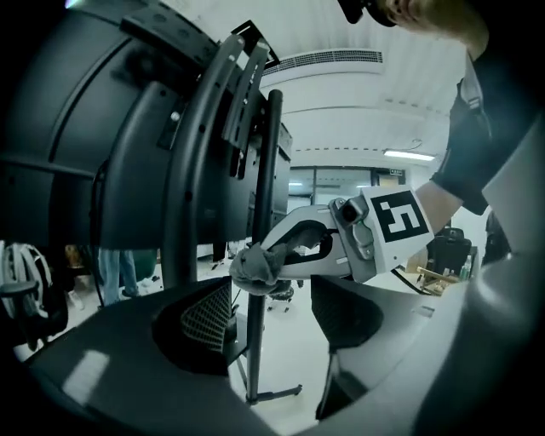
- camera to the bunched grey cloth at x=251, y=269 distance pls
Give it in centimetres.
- 10.9 cm
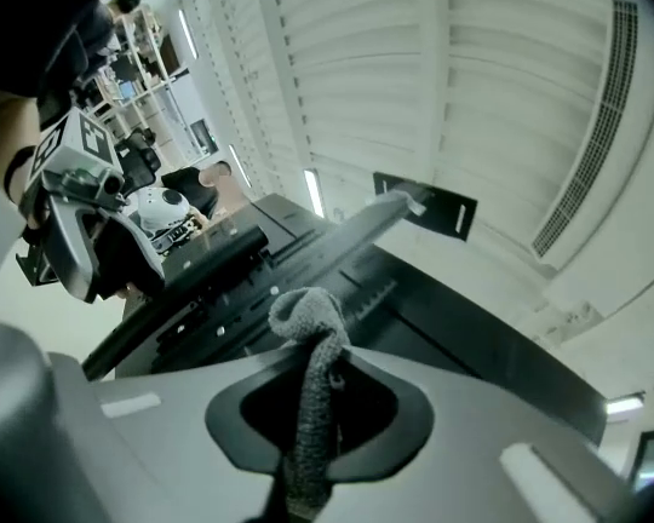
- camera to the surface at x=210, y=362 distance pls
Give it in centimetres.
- 19.0 cm
